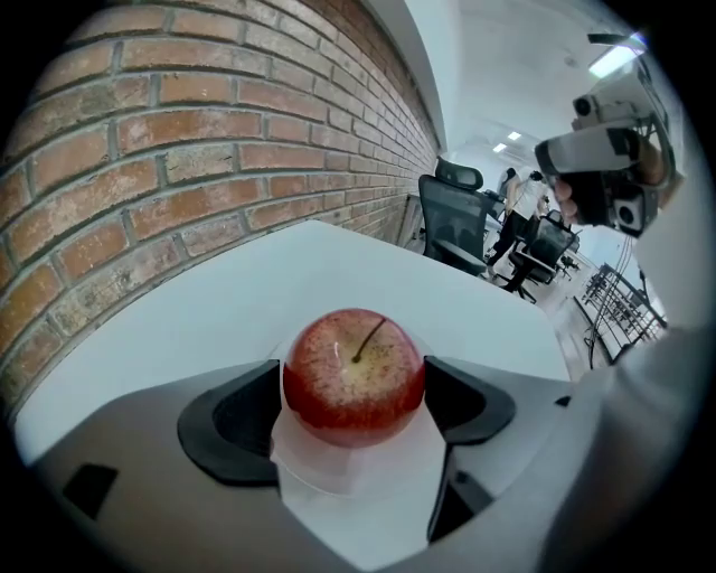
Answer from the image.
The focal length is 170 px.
Of the surface at (445, 138) and the red apple at (354, 370), the one nearer the lens is the red apple at (354, 370).
The surface at (446, 218) sits 81.8 centimeters from the camera.
The distance of the surface at (415, 326) from the red apple at (354, 370) is about 12.8 centimeters.
Taking depth into account, the surface at (465, 228) and the surface at (445, 138) are 147.9 centimeters apart.
The surface at (415, 326) appears at a camera distance of 18.5 centimeters.
Relative to the camera, the surface at (474, 338) sits at a depth of 17.5 centimeters.
The camera sees the surface at (465, 228) at a depth of 84.7 centimeters.
From where the picture was taken, the surface at (399, 395) is about 7.3 centimeters away.
